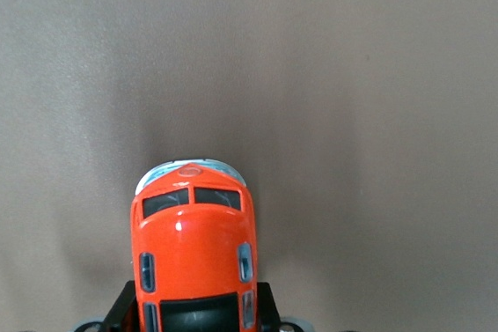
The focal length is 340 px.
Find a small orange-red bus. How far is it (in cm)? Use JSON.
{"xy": [192, 210], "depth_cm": 11.8}
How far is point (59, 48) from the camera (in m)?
0.148
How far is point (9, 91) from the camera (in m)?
0.148
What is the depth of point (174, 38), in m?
0.154
